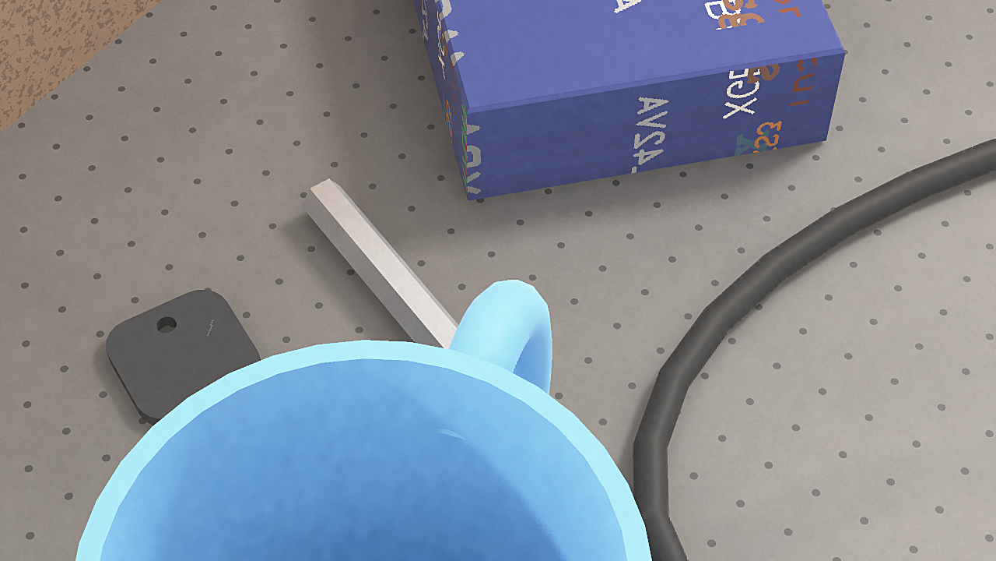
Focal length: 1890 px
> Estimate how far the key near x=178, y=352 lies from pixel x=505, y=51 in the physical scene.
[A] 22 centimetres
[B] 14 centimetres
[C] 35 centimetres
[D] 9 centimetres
[D] 9 centimetres
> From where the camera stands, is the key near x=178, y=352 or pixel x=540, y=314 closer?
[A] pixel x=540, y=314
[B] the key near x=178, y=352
[A] pixel x=540, y=314
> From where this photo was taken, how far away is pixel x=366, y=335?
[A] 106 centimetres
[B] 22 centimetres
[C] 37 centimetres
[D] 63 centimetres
[C] 37 centimetres
